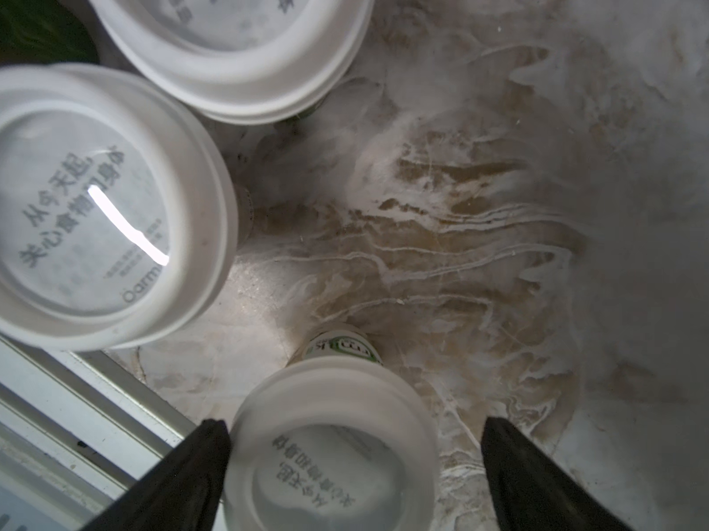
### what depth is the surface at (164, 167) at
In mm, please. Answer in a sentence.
As far as I can tell, the surface at (164, 167) is 70 mm from the camera.

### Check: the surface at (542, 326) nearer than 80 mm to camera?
no

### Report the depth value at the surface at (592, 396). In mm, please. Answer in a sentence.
Looking through the camera, the surface at (592, 396) is about 179 mm away.

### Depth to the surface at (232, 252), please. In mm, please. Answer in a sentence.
The z-distance from the camera to the surface at (232, 252) is 90 mm.

